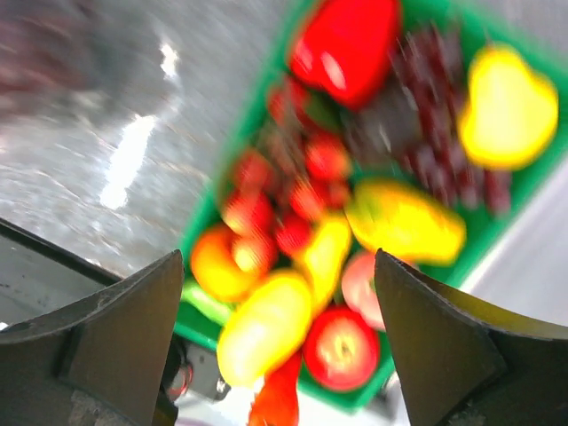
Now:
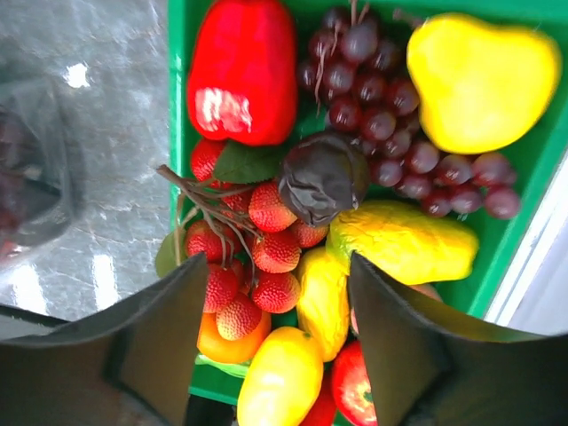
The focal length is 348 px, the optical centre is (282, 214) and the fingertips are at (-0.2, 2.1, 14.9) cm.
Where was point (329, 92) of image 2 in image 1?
[410, 82]
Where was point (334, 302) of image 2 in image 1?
[335, 262]
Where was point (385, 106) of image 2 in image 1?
[446, 105]
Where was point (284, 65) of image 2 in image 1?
[387, 48]
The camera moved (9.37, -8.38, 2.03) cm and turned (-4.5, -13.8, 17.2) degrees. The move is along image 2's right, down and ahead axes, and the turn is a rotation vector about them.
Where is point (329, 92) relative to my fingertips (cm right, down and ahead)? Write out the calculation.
Same point in image 1: (410, 82)
Lens distortion: small
Corrected for the turn = (410, 82) rotated by (4.5, 13.8, -17.2) degrees = (463, -19)
Parallax in x = 463 - 329 = 134 px
Pixels from centre = 463 - 282 = 181 px
Depth = (focal length × move right - pixels from centre × move ahead) / parallax = (348 × 9.37 - 181 × 2.03) / 134 = (3260.76 - 367.43) / 134 = 2893.33 / 134 = 21.6 cm
Right of the camera = (x - centre x) × depth / focal length = (329 - 282) × 21.6 / 348 = 2.9 cm
Down from the camera = (y - centre y) × depth / focal length = (92 - 214) × 21.6 / 348 = -7.6 cm
Offset = (right, down, depth) - fingertips = (2.9, -7.6, 21.6) - (-0.2, 2.1, 14.9) = (3.1, -9.7, 6.7) cm
If I closed now, would that point be between the fingertips? no
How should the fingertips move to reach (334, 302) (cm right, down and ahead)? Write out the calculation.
Same point in image 1: (335, 262)
Lens distortion: small
Corrected for the turn = (335, 262) rotated by (4.5, 13.8, -17.2) degrees = (433, 205)
Parallax in x = 433 - 334 = 99 px
Pixels from centre = 433 - 282 = 151 px
Depth = (focal length × move right - pixels from centre × move ahead) / parallax = (348 × 9.37 - 151 × 2.03) / 99 = (3260.76 - 306.53) / 99 = 2954.23 / 99 = 29.8 cm
Right of the camera = (x - centre x) × depth / focal length = (334 - 282) × 29.8 / 348 = 4.5 cm
Down from the camera = (y - centre y) × depth / focal length = (302 - 214) × 29.8 / 348 = 7.5 cm
Offset = (right, down, depth) - fingertips = (4.5, 7.5, 29.8) - (-0.2, 2.1, 14.9) = (4.7, 5.4, 14.9) cm
If I closed now, would that point be between the fingertips? no
